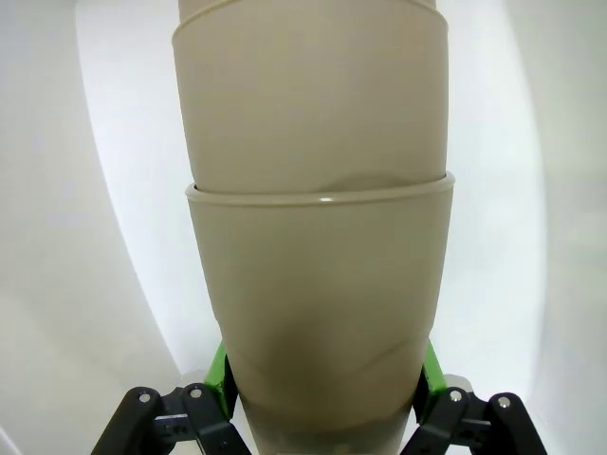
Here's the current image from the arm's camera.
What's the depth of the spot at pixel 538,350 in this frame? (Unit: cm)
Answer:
around 25.2 centimetres
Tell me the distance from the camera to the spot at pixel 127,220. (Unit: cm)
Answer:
around 28.0 centimetres
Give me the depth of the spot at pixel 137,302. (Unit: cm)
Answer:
around 26.8 centimetres
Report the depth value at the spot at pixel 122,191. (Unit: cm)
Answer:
around 28.4 centimetres
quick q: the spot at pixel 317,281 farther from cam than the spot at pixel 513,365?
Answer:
no
